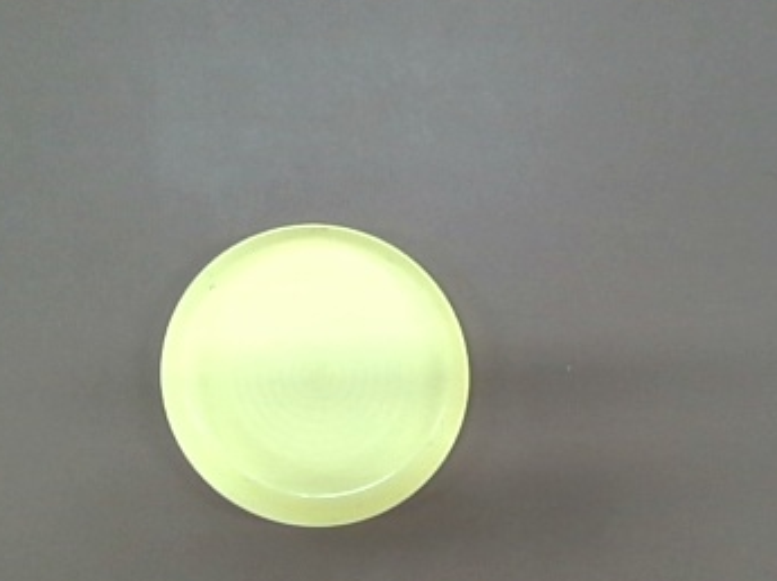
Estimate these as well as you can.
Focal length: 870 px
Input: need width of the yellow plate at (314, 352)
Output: 18.7cm
